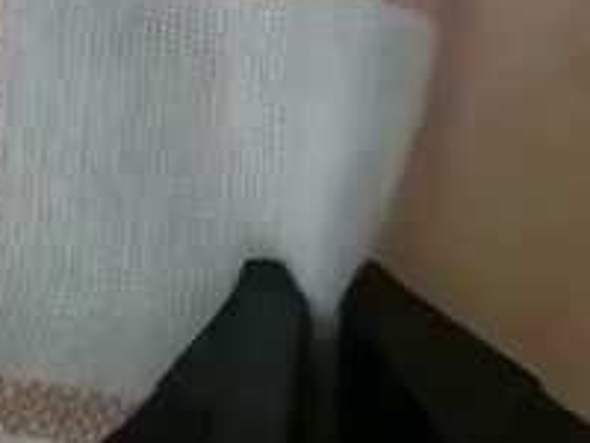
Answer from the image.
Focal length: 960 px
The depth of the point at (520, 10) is 11 cm.
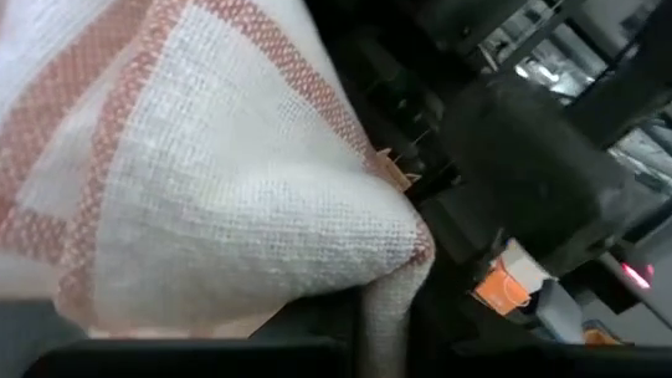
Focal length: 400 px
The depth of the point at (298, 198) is 7 cm.
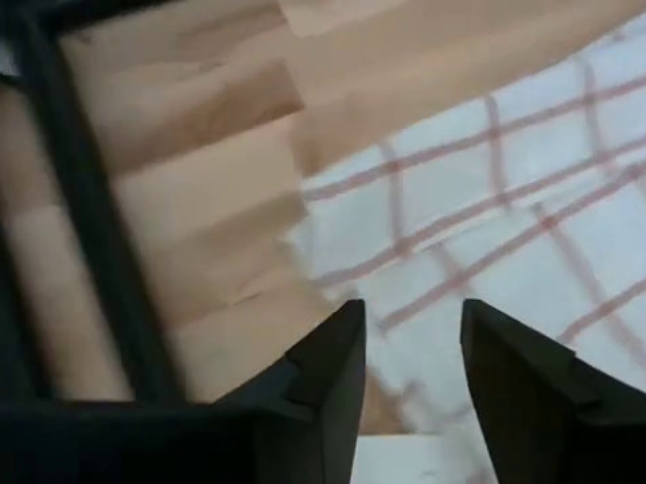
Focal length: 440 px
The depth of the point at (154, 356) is 22 cm.
